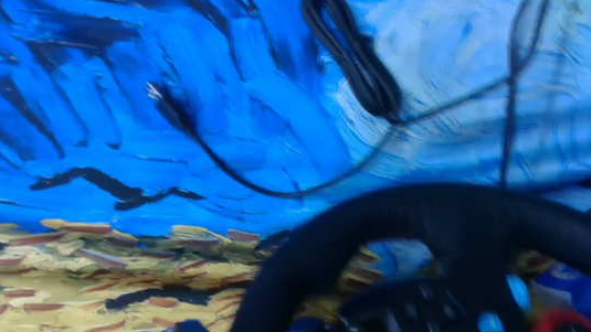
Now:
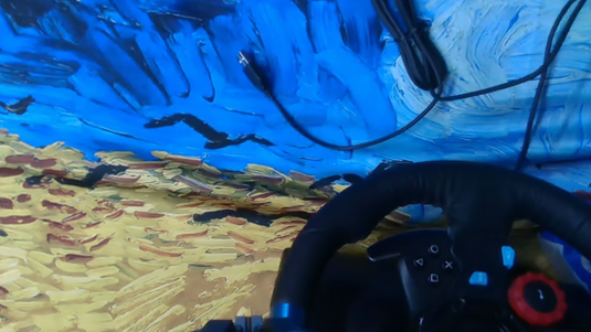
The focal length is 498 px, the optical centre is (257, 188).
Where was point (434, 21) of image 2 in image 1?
[377, 35]
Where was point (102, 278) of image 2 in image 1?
out of view
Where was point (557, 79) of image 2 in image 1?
[524, 96]
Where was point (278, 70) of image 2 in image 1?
[200, 103]
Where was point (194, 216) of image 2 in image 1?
[107, 302]
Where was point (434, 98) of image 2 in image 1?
[391, 125]
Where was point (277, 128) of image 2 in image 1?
[206, 176]
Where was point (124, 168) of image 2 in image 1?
[3, 245]
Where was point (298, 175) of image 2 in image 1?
[239, 235]
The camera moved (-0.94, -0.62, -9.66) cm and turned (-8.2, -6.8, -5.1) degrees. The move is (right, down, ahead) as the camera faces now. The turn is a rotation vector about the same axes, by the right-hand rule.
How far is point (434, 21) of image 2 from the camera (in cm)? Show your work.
In image 1: (377, 35)
Lens distortion: small
Without the rotation = (377, 35) rotated by (8.2, 6.8, 5.1) degrees = (469, -40)
Disparity in y = -40 - 21 = -61 px
Pixels from centre = -40 - 188 = -228 px
Depth = (focal length × move down - pixels from centre × move ahead) / disparity = (498 × (-0.62) - (-228) × (-9.66)) / (-61) = (-308.76 - 2202.48) / (-61) = -2511.24 / (-61) = 41.2 cm
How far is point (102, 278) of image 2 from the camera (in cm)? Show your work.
In image 1: out of view, so can't triangulate
Estimated depth ≈ 50.5 cm
